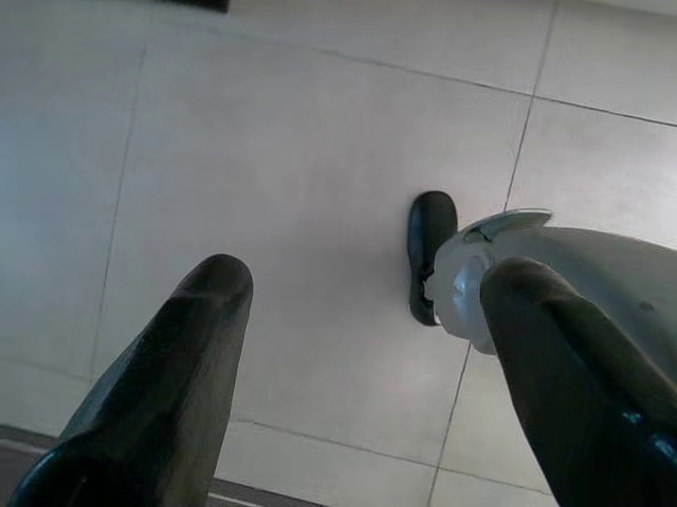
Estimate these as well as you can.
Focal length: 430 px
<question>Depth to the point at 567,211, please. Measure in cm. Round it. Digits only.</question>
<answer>61</answer>
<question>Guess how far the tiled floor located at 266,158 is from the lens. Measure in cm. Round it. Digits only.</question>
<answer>62</answer>
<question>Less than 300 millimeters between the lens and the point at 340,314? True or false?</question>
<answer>false</answer>
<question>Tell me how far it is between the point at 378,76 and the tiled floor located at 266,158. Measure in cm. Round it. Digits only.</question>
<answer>20</answer>
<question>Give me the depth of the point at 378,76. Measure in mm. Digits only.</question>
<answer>603</answer>
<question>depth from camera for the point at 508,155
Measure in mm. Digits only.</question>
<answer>604</answer>
